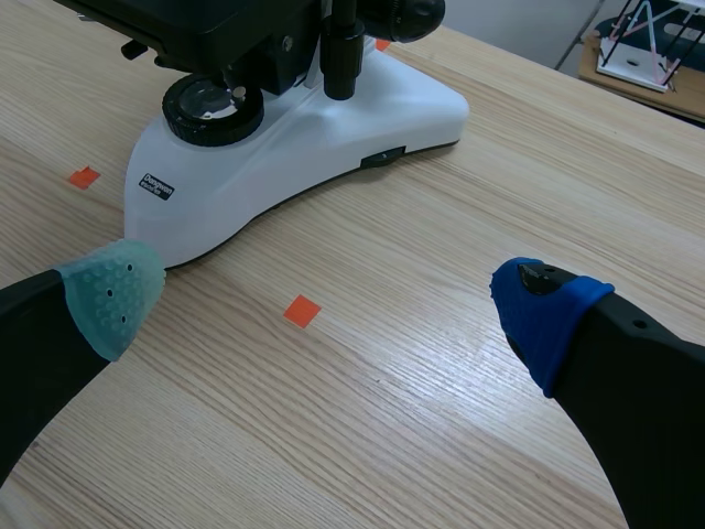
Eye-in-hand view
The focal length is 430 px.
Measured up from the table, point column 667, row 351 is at 8.6 inches.
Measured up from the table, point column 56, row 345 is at 7.6 inches.
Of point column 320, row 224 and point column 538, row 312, point column 320, row 224 is lower.
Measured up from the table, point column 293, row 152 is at 2.2 inches.
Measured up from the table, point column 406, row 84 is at 2.1 inches.
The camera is 10.9 inches above the table.
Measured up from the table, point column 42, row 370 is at 7.6 inches.
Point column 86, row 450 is 0.0 inches above the table.
